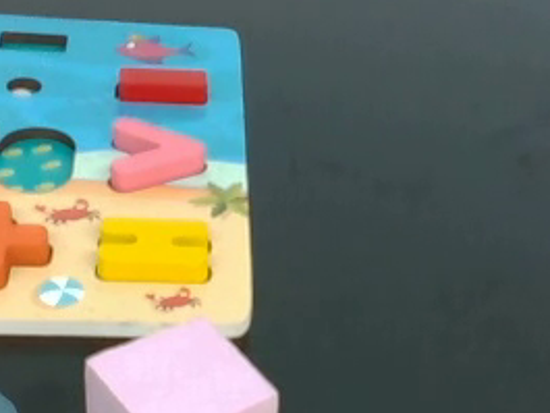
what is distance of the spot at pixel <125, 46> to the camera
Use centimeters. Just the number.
42.9
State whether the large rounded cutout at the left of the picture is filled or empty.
Empty
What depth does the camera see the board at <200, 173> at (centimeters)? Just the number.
37.2
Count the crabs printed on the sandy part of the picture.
There are two crabs.
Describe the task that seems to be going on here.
Coloured pieces are being fitted into a beach-themed puzzle board.
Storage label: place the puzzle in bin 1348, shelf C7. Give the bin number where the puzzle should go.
Bin 1348
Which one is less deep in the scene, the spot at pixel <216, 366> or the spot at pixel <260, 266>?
spot at pixel <216, 366>
